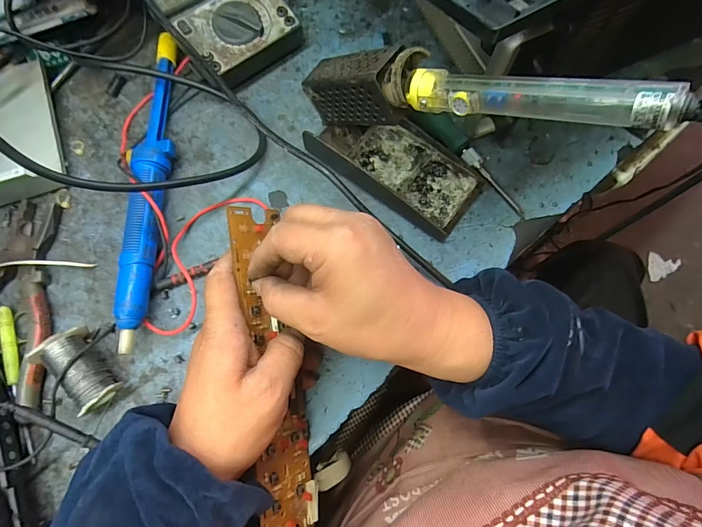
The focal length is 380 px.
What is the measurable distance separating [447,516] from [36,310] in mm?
362

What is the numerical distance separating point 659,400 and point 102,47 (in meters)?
0.612

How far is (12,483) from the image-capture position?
281 mm

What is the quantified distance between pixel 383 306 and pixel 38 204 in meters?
0.366

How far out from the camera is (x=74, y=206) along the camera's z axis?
375mm

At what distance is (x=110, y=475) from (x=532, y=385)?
0.252 m

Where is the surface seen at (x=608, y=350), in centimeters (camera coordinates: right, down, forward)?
(17.4, 5.9, 26.0)

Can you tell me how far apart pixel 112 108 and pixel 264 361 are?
341mm

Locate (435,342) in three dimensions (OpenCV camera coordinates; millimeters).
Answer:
(53, 50, 241)

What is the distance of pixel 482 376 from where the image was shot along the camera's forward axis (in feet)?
0.835

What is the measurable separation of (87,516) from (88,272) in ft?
0.719

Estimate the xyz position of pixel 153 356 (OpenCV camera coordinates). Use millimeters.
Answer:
(-171, 81, 332)

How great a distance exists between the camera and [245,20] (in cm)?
37.0

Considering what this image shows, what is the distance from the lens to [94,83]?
41.7 centimetres

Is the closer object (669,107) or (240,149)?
(669,107)

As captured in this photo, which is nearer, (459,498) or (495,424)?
(459,498)

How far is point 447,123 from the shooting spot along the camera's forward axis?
1.182 feet

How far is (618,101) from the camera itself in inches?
7.50

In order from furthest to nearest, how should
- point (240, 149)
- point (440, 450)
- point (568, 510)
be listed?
1. point (240, 149)
2. point (440, 450)
3. point (568, 510)

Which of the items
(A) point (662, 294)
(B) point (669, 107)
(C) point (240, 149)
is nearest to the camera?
(B) point (669, 107)

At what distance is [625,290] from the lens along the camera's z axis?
600 mm

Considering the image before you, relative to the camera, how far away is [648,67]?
40.3 cm
